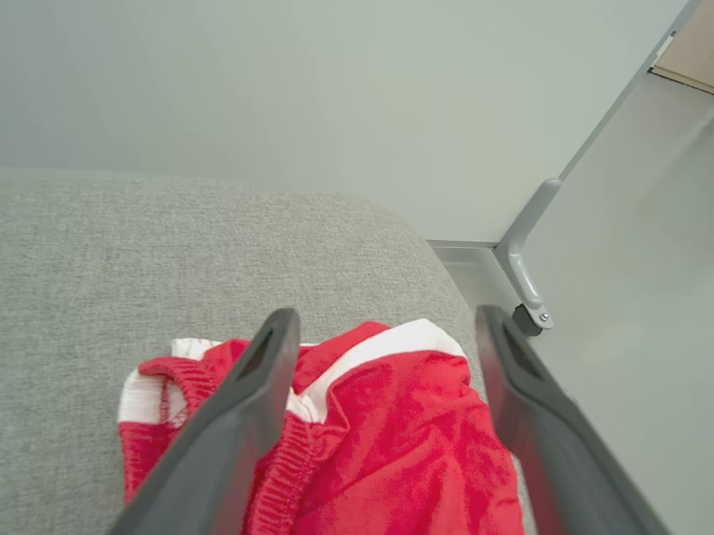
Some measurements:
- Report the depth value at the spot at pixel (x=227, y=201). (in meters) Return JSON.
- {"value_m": 0.299}
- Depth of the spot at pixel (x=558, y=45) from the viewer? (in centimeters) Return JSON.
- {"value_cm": 60.0}
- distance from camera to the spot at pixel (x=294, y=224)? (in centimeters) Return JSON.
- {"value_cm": 30.6}
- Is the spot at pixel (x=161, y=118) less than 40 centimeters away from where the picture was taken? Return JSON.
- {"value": false}
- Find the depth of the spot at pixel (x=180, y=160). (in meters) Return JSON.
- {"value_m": 0.569}
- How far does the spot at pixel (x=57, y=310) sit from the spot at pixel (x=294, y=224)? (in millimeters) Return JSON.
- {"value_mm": 147}
